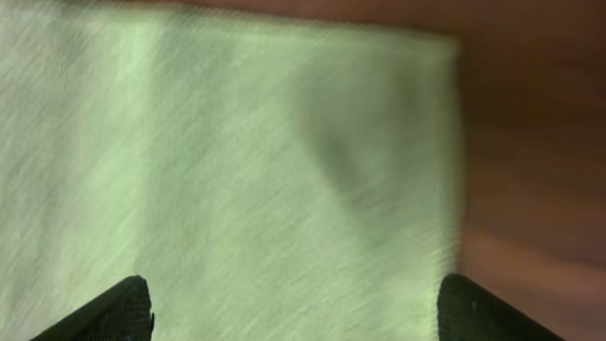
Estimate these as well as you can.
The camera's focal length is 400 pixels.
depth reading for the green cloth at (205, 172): 17 centimeters
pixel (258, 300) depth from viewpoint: 17 centimeters
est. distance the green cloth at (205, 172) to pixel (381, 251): 8 centimeters
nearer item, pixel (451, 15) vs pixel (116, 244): Pixel (451, 15)
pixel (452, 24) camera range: 15 centimeters
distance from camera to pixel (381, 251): 16 centimeters
